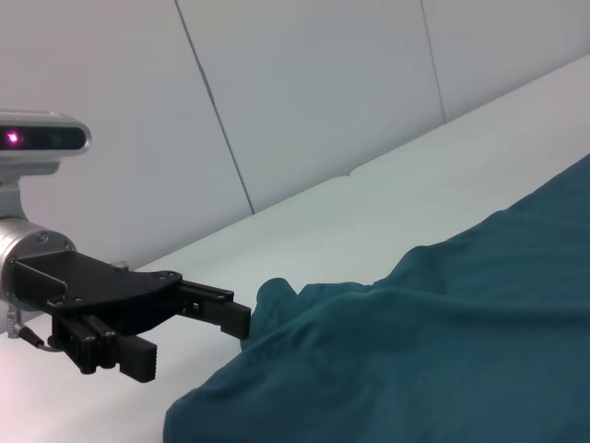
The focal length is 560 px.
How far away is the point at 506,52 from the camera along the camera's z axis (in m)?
1.004

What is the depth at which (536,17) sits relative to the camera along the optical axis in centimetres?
100.8

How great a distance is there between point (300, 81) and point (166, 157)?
0.771ft

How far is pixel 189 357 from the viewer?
1.793ft

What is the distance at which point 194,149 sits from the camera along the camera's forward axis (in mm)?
826

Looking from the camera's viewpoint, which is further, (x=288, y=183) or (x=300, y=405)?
(x=288, y=183)

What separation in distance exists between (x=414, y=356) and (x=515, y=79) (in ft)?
2.507

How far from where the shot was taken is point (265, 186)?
2.917ft

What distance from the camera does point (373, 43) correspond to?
89.6 cm

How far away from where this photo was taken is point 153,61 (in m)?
0.769

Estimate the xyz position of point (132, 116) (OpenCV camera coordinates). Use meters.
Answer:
(-0.233, -0.148, 0.779)

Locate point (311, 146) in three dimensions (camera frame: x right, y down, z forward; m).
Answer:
(0.017, -0.125, 0.901)

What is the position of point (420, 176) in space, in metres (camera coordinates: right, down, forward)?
(0.169, -0.066, 0.788)

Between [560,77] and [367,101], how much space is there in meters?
0.361

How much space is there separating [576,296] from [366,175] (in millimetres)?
457

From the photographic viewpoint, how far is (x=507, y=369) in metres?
0.392

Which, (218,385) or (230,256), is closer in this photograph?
(218,385)

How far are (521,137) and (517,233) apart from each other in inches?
11.50

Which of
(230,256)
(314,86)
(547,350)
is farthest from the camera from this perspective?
(314,86)

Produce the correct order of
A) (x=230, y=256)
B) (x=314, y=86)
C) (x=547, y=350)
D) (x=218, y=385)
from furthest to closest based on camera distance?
1. (x=314, y=86)
2. (x=230, y=256)
3. (x=218, y=385)
4. (x=547, y=350)

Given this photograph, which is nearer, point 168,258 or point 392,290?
point 392,290

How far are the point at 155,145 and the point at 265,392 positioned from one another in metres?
0.468

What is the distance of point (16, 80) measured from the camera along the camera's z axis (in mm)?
710
